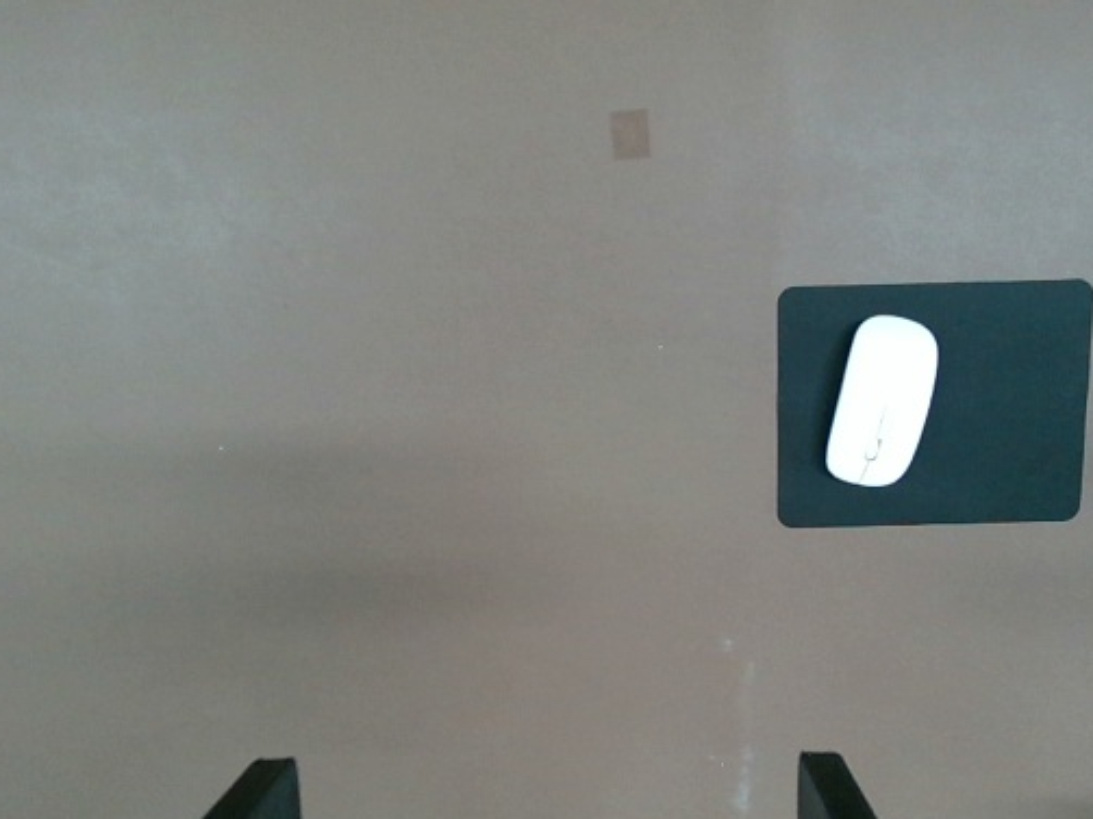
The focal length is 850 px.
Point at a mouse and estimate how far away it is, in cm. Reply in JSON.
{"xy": [892, 366], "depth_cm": 54.8}
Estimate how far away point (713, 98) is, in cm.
53.5
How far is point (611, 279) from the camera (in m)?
0.556
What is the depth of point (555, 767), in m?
0.618
